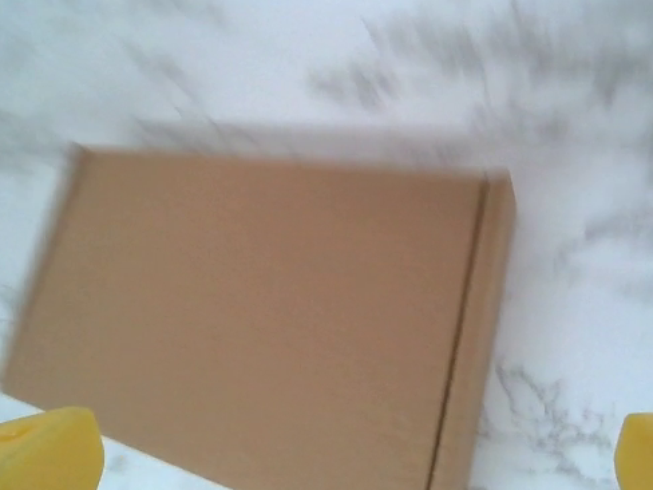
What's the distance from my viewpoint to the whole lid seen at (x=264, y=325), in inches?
10.2
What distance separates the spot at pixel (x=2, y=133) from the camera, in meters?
0.497
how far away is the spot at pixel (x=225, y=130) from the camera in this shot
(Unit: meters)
0.374
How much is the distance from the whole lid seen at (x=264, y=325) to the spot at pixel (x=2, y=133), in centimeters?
38.7
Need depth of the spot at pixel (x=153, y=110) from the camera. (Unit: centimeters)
41.3
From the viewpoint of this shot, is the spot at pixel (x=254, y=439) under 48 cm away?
Yes
